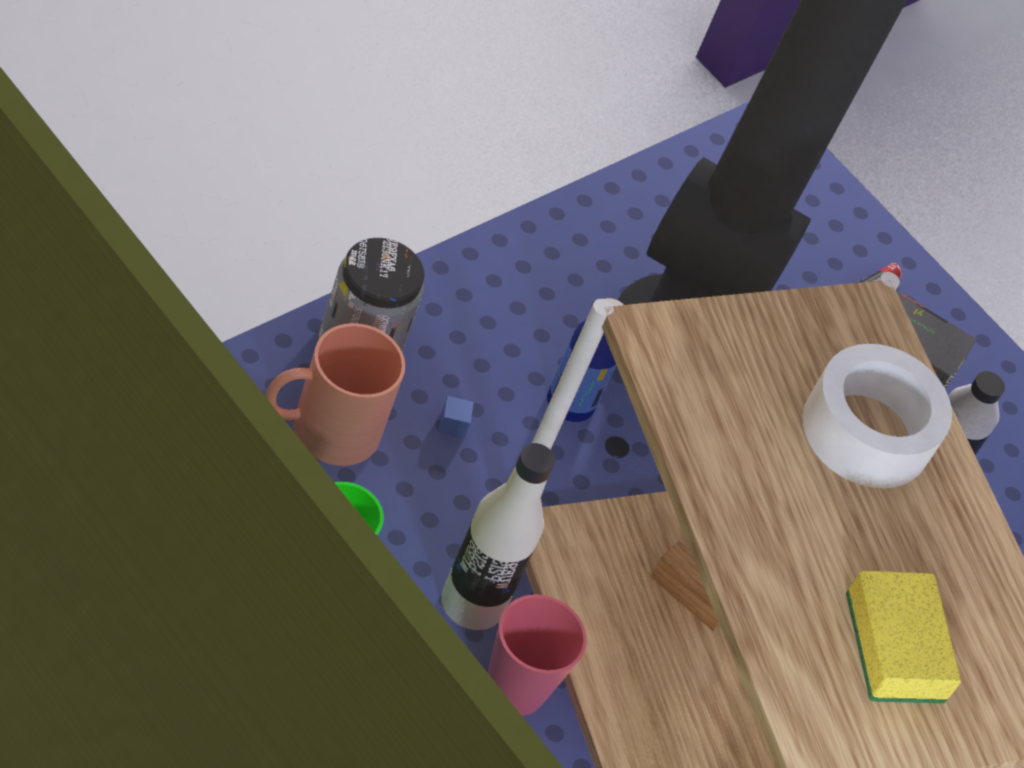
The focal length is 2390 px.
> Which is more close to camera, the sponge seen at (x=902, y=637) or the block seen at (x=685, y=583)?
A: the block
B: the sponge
B
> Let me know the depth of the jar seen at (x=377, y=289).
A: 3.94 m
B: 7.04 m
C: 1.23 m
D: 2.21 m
D
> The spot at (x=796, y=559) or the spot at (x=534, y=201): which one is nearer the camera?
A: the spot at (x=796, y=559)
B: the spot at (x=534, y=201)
A
